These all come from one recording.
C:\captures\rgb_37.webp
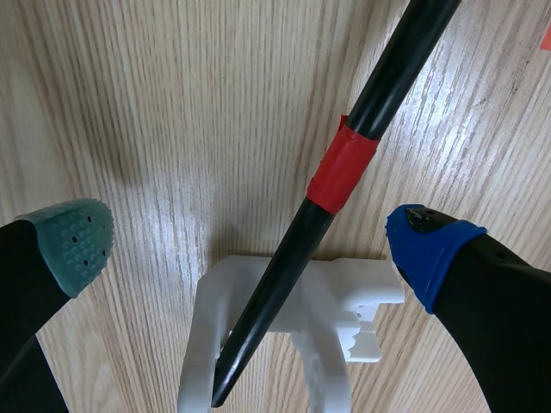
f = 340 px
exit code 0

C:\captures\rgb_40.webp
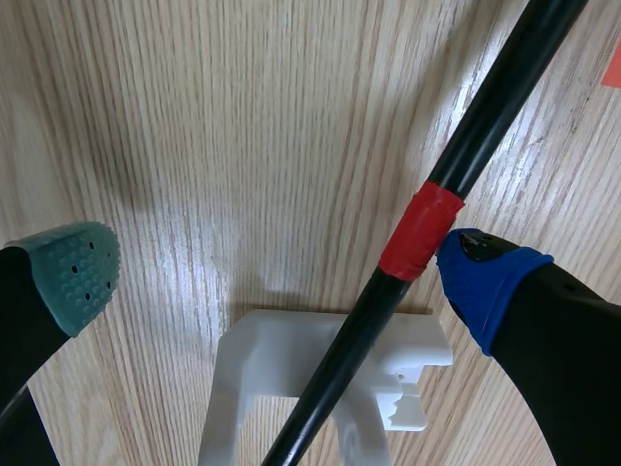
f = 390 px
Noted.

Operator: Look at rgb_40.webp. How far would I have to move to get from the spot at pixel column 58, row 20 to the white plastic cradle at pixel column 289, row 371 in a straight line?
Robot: ~0.13 m.
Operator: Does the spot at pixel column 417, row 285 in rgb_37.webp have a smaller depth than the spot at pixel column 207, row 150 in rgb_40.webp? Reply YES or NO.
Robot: YES.
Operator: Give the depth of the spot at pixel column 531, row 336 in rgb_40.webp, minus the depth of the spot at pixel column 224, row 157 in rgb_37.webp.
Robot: -0.05 m.
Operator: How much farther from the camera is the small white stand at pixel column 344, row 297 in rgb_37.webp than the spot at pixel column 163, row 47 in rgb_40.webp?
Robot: 0.03 m.
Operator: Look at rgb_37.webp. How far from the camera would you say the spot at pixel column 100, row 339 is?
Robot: ~0.18 m.
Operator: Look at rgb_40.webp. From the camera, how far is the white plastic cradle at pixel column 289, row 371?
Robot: ~0.15 m.
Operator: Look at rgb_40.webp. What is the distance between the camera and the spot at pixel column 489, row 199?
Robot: ~0.13 m.
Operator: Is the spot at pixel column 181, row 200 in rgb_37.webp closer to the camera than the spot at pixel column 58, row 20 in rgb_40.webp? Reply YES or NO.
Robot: NO.
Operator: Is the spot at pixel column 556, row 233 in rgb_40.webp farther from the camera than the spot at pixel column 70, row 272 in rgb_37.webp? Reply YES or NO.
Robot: YES.
